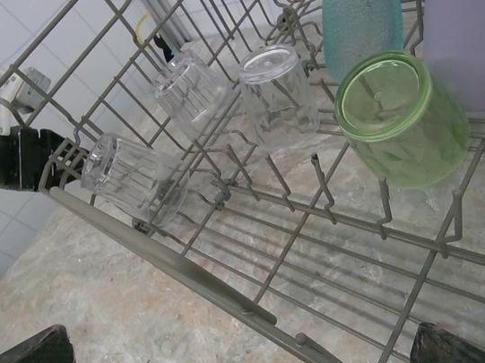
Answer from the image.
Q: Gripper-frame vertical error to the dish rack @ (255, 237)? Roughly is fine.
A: 0.11 meters down
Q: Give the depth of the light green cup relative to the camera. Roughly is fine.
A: 0.22 meters
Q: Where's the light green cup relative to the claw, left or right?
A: right
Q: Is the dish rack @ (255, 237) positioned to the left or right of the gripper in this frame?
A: right
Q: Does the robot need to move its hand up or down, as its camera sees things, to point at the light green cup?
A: up
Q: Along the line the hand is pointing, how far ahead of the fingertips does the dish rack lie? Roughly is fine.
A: 0.26 meters
